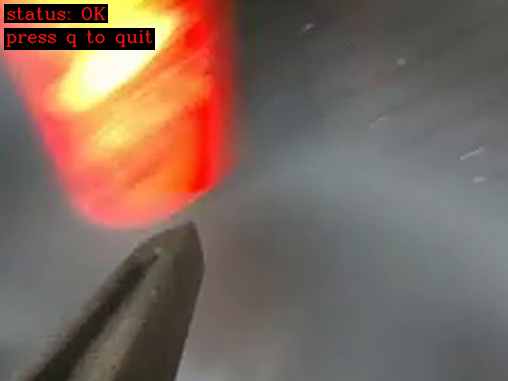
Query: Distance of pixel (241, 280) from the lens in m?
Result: 0.343
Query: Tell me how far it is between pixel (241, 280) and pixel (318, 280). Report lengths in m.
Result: 0.035
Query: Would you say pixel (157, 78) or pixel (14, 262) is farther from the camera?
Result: pixel (14, 262)
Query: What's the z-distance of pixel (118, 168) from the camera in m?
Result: 0.340
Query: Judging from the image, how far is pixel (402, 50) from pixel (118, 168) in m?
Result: 0.137
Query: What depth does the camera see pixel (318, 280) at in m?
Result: 0.340
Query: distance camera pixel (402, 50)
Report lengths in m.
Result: 0.346
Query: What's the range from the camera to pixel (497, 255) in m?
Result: 0.343
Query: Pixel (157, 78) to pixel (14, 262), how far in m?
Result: 0.117
